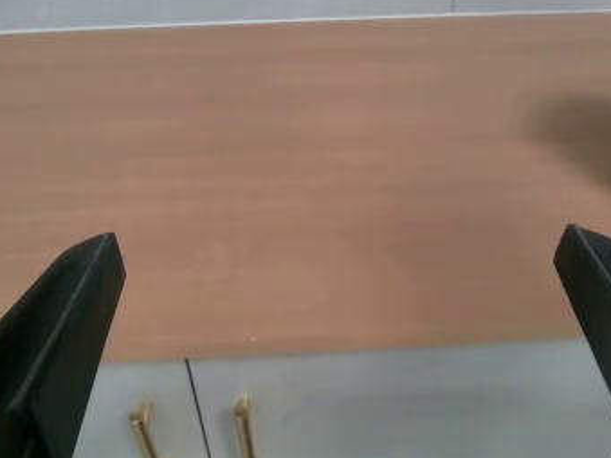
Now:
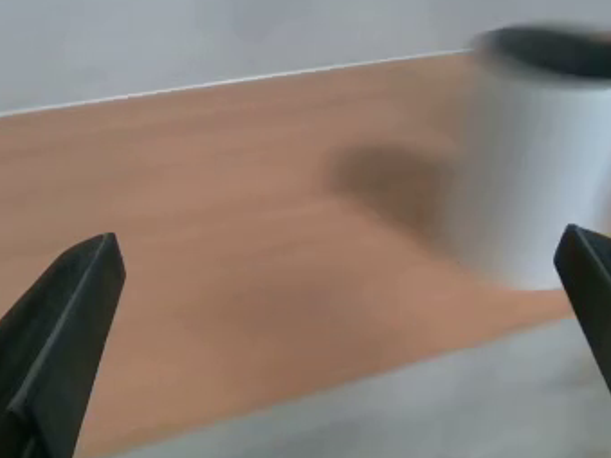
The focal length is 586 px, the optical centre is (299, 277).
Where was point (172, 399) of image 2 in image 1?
[318, 316]
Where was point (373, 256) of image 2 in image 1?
[570, 212]
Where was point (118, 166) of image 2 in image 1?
[301, 83]
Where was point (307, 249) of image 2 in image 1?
[491, 192]
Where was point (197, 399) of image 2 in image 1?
[345, 321]
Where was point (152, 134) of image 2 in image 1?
[340, 57]
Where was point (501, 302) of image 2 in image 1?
out of view
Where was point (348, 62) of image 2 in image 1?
[568, 8]
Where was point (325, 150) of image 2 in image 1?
[527, 95]
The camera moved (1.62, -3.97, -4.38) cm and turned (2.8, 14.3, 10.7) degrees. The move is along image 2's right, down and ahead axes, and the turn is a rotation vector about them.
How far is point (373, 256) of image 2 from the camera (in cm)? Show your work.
Same point in image 1: (570, 212)
Lens distortion: small
Corrected for the turn = (570, 212) rotated by (-2.8, -14.3, -10.7) degrees = (395, 212)
Shift in y = 212 − 256 = -44 px
Pixels from centre = 212 − 277 = -65 px
Depth = (focal length × move down − pixels from centre × move ahead) / shift = (586 × (-3.97) − (-65) × (-4.38)) / (-44) = (-2326.42 − 284.7) / (-44) = -2611.12 / (-44) = 59.3 cm
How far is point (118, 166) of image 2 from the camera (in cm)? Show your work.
Same point in image 1: (301, 83)
Lens distortion: small
Corrected for the turn = (301, 83) rotated by (-2.8, -14.3, -10.7) degrees = (119, 124)
Shift in y = 124 − 166 = -42 px
Pixels from centre = 124 − 277 = -153 px
Depth = (focal length × move down − pixels from centre × move ahead) / shift = (586 × (-3.97) − (-153) × (-4.38)) / (-42) = (-2326.42 − 670.14) / (-42) = -2996.56 / (-42) = 71.3 cm
